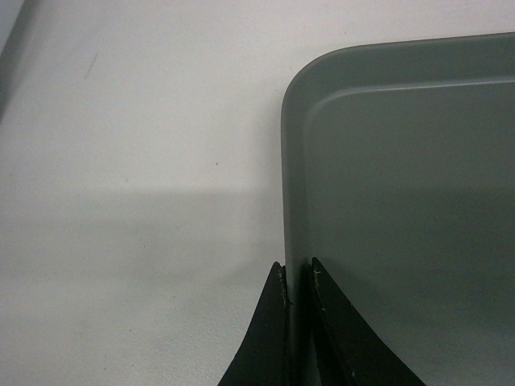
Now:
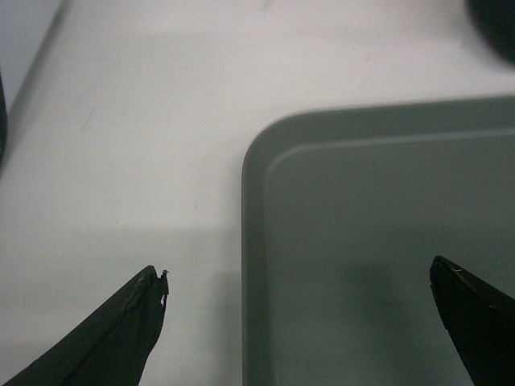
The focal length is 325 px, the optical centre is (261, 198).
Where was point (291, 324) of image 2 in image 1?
hidden
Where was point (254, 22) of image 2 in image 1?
out of view
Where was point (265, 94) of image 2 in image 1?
[295, 31]
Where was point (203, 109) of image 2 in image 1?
[221, 51]
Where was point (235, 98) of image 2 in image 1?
[259, 36]
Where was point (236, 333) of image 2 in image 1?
hidden
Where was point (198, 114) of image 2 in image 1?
[216, 56]
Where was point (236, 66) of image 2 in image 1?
out of view
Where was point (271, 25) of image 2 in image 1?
out of view
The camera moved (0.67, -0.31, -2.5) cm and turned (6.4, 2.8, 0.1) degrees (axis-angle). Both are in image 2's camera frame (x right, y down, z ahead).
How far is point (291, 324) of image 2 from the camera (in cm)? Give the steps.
Match in image 1: hidden, so can't triangulate
Depth by eye ≈ 12.8 cm
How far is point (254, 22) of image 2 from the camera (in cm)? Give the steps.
Match in image 1: out of view, so can't triangulate
Depth by eye ≈ 25.3 cm
